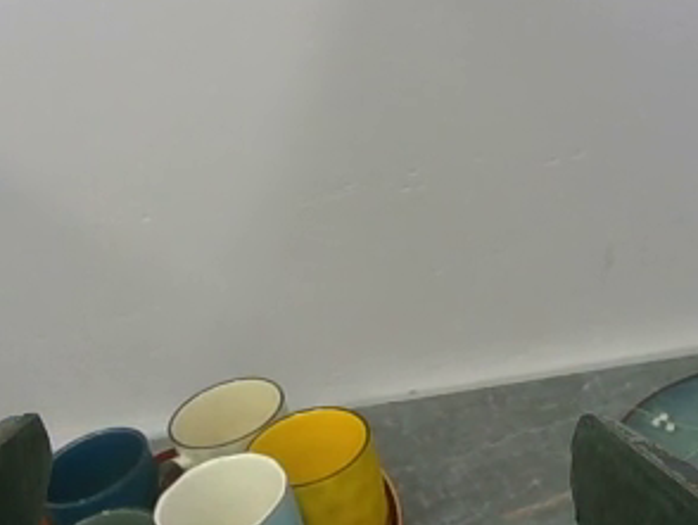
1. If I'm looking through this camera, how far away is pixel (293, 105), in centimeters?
74.1 cm
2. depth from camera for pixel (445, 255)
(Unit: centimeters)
78.2 cm
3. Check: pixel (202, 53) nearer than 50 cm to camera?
no
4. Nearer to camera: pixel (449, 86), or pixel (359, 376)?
pixel (449, 86)
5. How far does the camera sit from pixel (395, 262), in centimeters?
78.9 cm
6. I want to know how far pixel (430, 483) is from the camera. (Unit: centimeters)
69.0 cm
